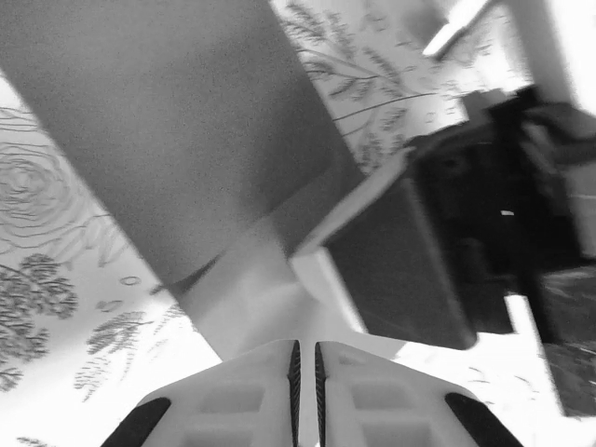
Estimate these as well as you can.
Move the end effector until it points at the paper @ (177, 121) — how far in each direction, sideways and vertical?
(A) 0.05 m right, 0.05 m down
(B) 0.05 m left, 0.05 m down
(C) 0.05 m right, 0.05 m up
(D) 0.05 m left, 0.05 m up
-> (D) 0.05 m left, 0.05 m up
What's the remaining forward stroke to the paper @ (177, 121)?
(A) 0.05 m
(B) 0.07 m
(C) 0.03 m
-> (B) 0.07 m
